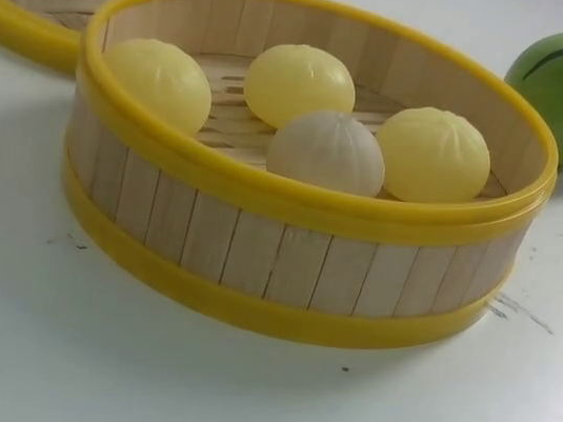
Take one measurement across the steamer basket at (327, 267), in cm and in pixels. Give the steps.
Actual size: about 19.6 cm
Edge pixels: (75, 104), (524, 232)
Size in the image = sqrt((524 - 75)^2 + (232 - 104)^2) = 467 px
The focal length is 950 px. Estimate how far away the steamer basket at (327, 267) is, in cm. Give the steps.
Distance from the camera = focal length * actual size / size in the image = 950 * 19.6 / 467 = 39.9 cm
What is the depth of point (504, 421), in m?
0.380
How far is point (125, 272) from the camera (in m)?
0.397
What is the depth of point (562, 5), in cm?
88.3
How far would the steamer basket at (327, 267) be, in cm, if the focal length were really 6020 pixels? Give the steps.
Distance from the camera = focal length * actual size / size in the image = 6020 * 19.6 / 467 = 252.7 cm
